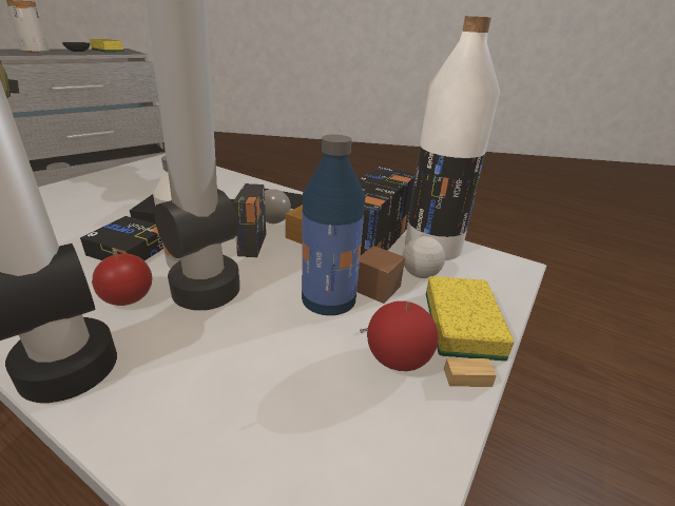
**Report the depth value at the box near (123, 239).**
Depth: 0.544 meters.

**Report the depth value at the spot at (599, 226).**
Depth: 2.166 meters.

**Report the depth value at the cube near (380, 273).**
Depth: 0.483 meters.

